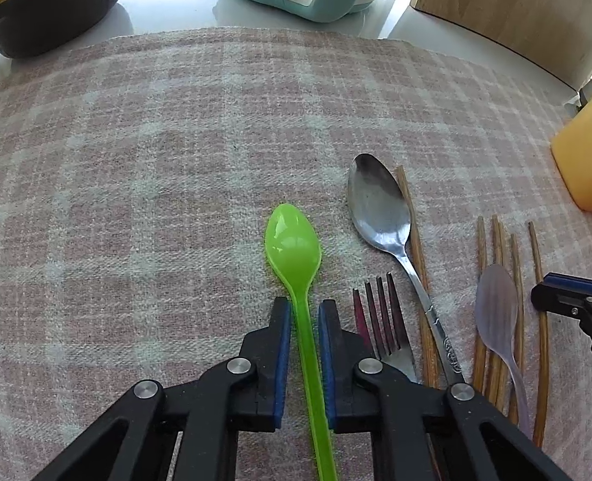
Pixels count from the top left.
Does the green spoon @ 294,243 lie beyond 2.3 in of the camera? yes
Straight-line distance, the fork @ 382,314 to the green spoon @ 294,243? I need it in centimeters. approximately 5.4 cm
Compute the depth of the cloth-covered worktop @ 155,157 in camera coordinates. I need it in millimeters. approximately 140 mm
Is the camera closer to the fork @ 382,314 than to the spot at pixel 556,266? yes
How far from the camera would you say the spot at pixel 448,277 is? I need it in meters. approximately 0.149 m
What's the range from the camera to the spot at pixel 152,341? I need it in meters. approximately 0.111 m
